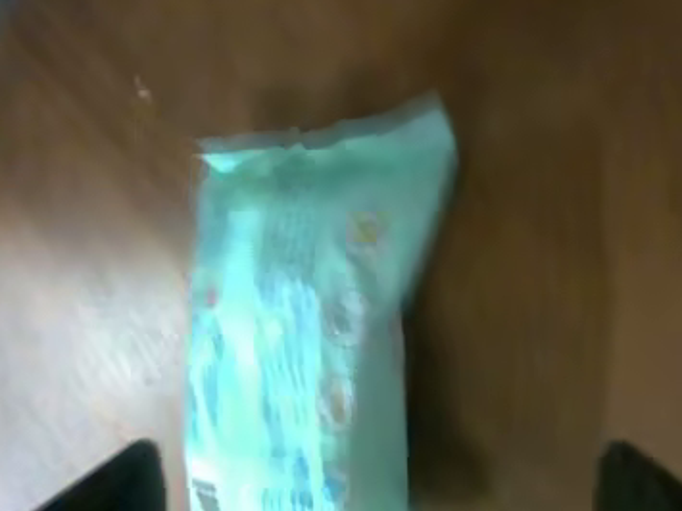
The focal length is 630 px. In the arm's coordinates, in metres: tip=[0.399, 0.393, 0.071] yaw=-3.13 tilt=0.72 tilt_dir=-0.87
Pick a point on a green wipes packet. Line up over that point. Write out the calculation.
Green wipes packet: pixel (296, 483)
Going straight down, the gripper lands at: (512, 410)
Offset right in the image: about -0.042 m
Offset up in the image: about -0.016 m
Image right, in the arm's axes = (cos(yaw), sin(yaw)) = (cos(-3.13), sin(-3.13)) = (-1.000, -0.012)
Image up, in the arm's axes = (-sin(yaw), cos(yaw)) = (0.012, -1.000)
Move = offset right * image right + offset up * image up = -0.042 * (-1.000, -0.012) + (-0.016) * (0.012, -1.000) = (0.042, 0.017) m
New position = tip + move = (0.399, 0.393) + (0.042, 0.017) = (0.441, 0.410) m
Distance to move = sqrt(0.042^2 + 0.017^2) = 0.045 m
Lined up before moving (within 0.02 m)? 0.045 >= 0.02, so no
